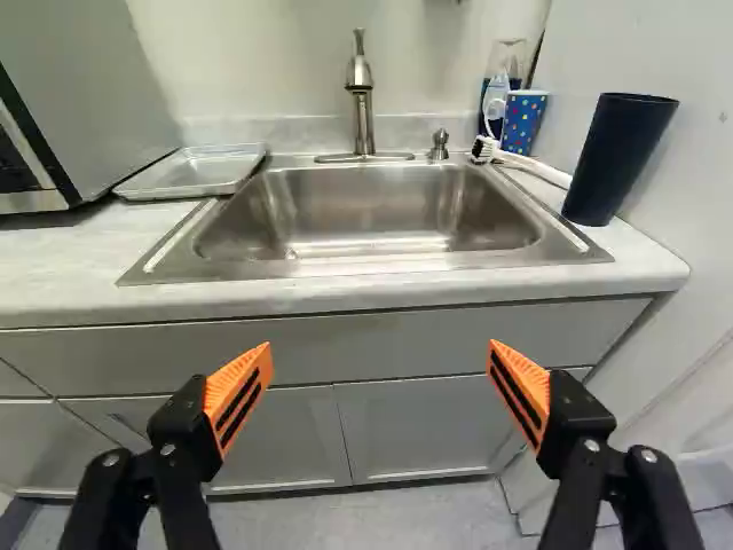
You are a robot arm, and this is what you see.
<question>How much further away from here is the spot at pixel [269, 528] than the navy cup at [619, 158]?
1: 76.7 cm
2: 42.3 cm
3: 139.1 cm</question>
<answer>2: 42.3 cm</answer>
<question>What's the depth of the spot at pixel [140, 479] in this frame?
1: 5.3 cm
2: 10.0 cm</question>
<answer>2: 10.0 cm</answer>
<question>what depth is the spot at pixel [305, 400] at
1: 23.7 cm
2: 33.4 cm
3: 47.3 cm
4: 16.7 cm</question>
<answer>3: 47.3 cm</answer>
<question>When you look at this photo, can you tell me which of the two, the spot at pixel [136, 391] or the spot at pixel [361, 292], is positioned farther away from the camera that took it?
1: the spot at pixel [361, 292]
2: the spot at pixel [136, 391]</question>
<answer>2: the spot at pixel [136, 391]</answer>
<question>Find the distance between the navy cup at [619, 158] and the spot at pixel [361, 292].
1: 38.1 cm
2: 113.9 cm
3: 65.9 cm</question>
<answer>1: 38.1 cm</answer>
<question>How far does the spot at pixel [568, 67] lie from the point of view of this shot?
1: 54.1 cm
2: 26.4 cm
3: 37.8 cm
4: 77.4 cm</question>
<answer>1: 54.1 cm</answer>
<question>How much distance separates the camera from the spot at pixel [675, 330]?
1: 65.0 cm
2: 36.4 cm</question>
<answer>2: 36.4 cm</answer>
